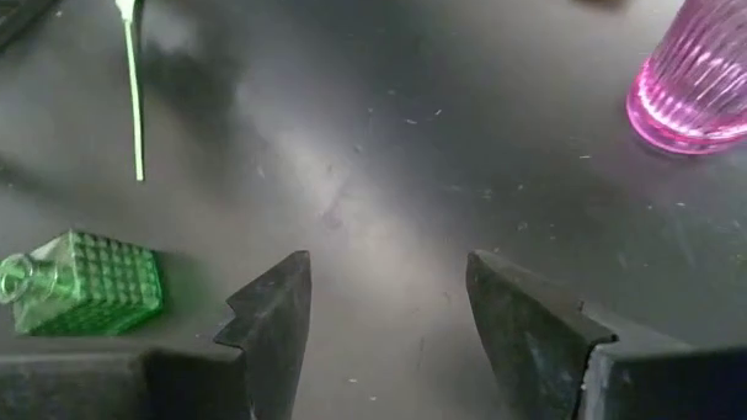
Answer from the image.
Lining up the fingers on the pink vase at pixel [698, 81] means moving them 15.0 centimetres to the right and 4.1 centimetres up.
Projected onto the approach axis, the distance from the fingertips to the pink vase at pixel [698, 81] comes to 9.9 centimetres.
